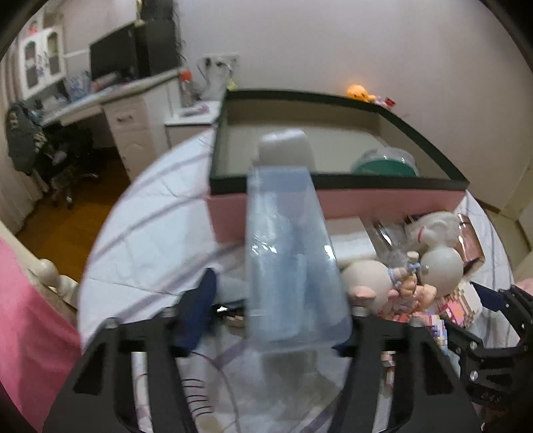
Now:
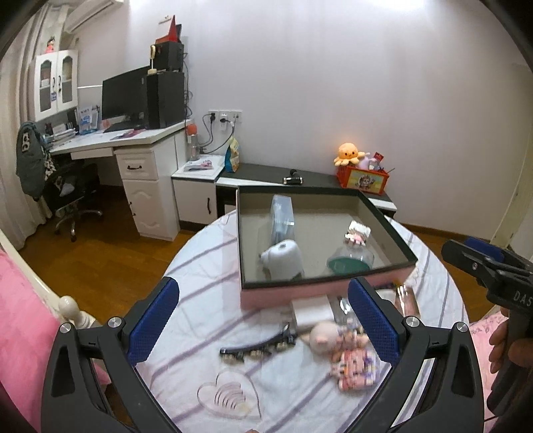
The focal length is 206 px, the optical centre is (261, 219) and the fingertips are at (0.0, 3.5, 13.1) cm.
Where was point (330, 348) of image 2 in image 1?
[377, 310]
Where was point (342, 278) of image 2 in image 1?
[380, 186]
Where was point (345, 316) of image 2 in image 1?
[392, 254]
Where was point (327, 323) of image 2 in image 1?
[368, 262]
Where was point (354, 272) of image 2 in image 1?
[395, 176]
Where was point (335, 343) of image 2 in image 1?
[385, 299]
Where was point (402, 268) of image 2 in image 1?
[450, 191]
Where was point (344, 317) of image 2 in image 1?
[390, 255]
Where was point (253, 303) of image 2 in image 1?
[233, 225]
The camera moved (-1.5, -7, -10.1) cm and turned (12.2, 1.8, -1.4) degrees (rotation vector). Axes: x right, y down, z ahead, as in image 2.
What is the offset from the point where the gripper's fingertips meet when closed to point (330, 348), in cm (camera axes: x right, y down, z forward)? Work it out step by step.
In image 1: (377, 310)
Lens distortion: large, but it mostly cancels out here
Corrected for the turn = (377, 310) rotated by (-12.2, -1.8, 1.4) degrees = (380, 370)
Disparity in x = 380 - 330 = 50 px
Pixels from centre = 380 - 261 = 119 px
Depth = (focal length * move right - pixels from centre * move ahead) / disparity = (206 * (-1.5) - 119 * (-10.1)) / 50 = (-309 - (-1201.9)) / 50 = 892.9 / 50 = 17.9 cm
Right of the camera ≈ 7.3 cm
Down from the camera ≈ 13.8 cm
From the fingertips = (right, down, depth) - fingertips = (7.3, 13.8, 17.9) - (0.0, 3.5, 13.1) = (7.3, 10.3, 4.8) cm
Between the fingers? no
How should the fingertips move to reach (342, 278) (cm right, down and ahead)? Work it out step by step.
In image 1: (380, 186)
Lens distortion: too large to triangulate
Depth ≈ 23.7 cm
Right of the camera ≈ 10.1 cm
Down from the camera ≈ 7.5 cm
From the fingertips = (right, down, depth) - fingertips = (10.1, 7.5, 23.7) - (0.0, 3.5, 13.1) = (10.1, 4.0, 10.6) cm
Between the fingers? no
